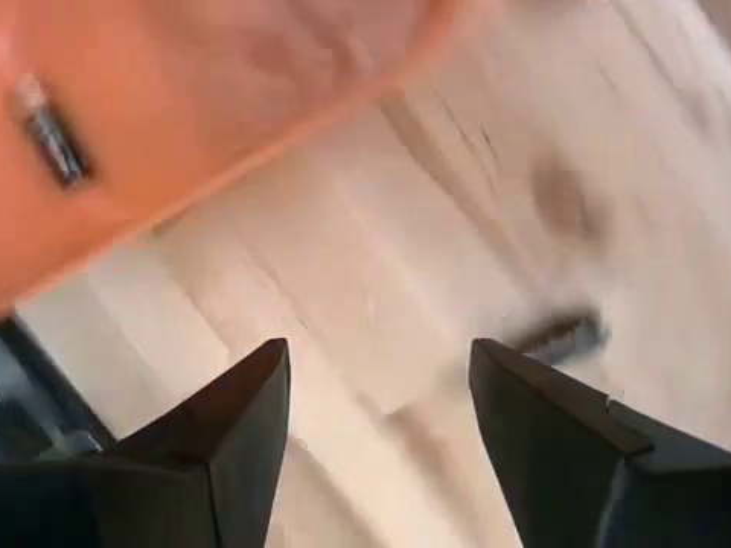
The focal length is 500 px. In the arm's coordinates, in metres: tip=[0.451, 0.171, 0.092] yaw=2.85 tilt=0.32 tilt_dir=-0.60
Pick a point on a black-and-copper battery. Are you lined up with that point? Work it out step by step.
Black-and-copper battery: at (46, 124)
Where the gripper would land: (441, 262)
Error right in the image ~ -0.174 m
Error up in the image ~ 0.054 m
Image right, in the arm's axes = (cos(yaw), sin(yaw)) = (cos(2.85), sin(2.85)) = (-0.958, 0.287)
Image up, in the arm's axes = (-sin(yaw), cos(yaw)) = (-0.287, -0.958)
Move = error right * image right + error up * image up = -0.174 * (-0.958, 0.287) + 0.054 * (-0.287, -0.958) = (0.151, -0.102) m
New position = tip + move = (0.451, 0.171) + (0.151, -0.102) = (0.602, 0.069) m
Distance to move = sqrt(0.151**2 + (-0.102)**2) = 0.182 m
Lined up (within 0.02 m)? 0.182 >= 0.02, so no
